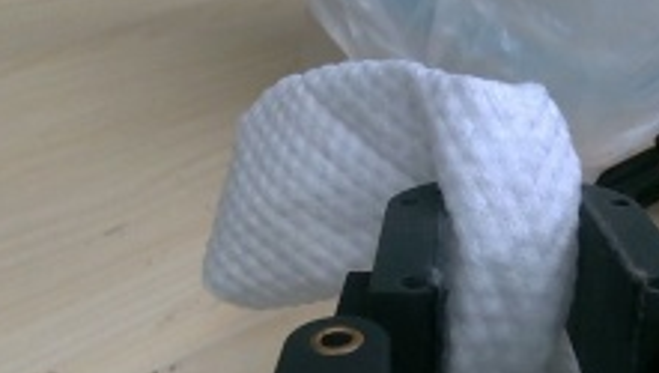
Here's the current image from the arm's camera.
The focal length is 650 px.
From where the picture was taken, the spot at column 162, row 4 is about 49.1 cm away.
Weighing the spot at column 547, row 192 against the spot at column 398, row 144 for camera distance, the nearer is the spot at column 547, row 192.
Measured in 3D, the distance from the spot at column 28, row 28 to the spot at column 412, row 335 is 43.5 cm.
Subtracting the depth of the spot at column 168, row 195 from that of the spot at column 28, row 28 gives 9.1 cm.
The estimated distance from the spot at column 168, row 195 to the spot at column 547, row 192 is 28.1 cm.
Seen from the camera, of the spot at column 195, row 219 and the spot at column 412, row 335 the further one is the spot at column 195, row 219.
